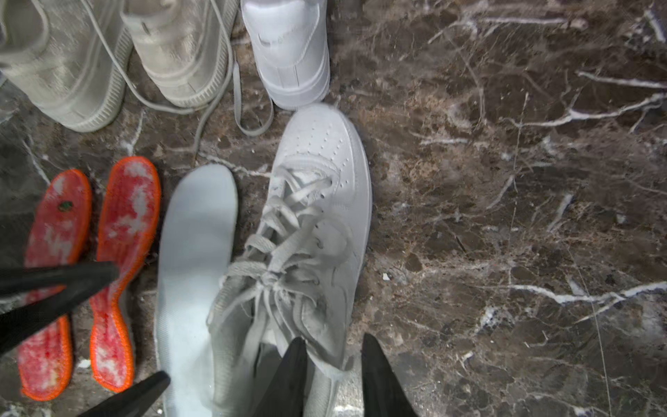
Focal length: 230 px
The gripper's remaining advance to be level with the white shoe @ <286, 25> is 15.8 cm.
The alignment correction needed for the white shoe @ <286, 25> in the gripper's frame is 3.6 cm to the left and 12.9 cm up.
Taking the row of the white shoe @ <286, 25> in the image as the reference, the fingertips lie below it.
